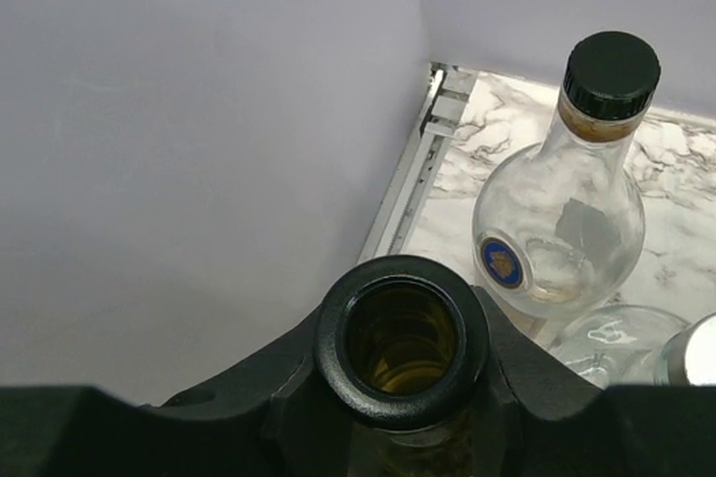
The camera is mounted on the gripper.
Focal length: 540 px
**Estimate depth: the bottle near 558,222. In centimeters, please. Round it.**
24 cm

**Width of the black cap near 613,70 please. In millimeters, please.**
28 mm

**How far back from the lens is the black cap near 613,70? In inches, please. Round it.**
6 in

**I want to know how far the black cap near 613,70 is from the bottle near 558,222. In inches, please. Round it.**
4 in

